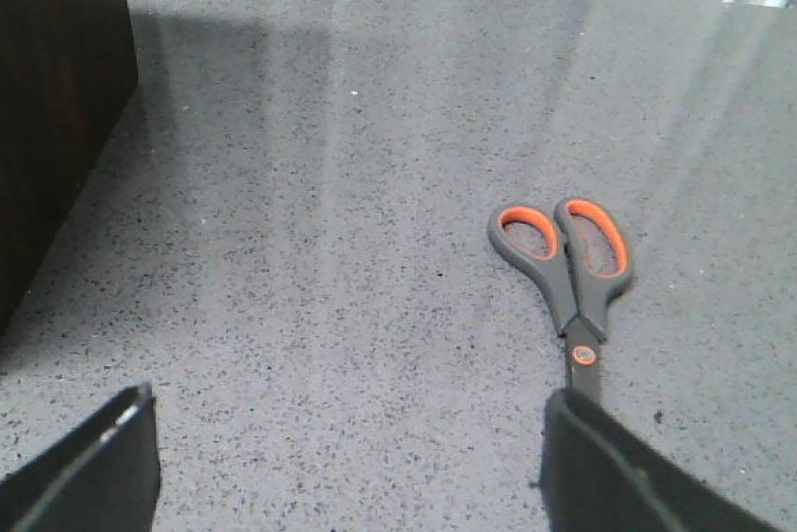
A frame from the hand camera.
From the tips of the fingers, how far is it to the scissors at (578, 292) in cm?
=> roughly 26.6 cm
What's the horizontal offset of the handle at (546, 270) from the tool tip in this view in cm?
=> Best guess: 10.3 cm to the right.
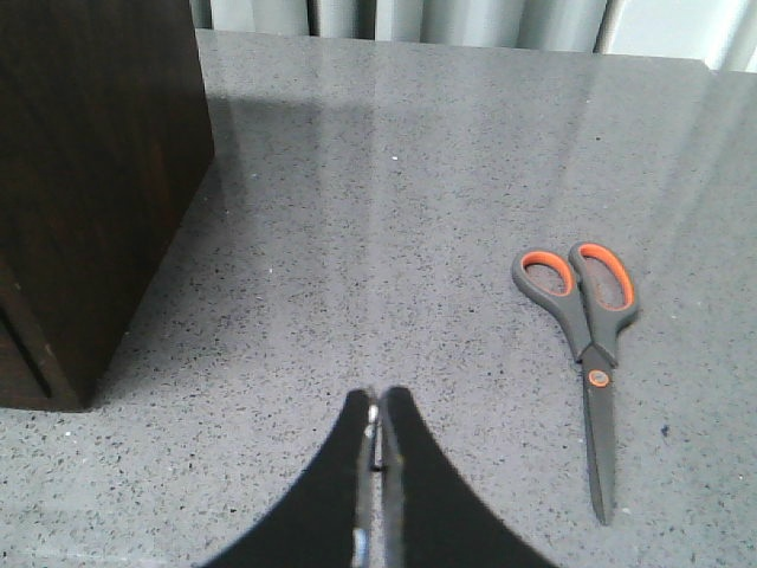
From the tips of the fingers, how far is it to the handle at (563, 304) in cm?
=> roughly 27.2 cm
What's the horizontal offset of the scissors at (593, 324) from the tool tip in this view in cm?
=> Best guess: 13.1 cm to the right.
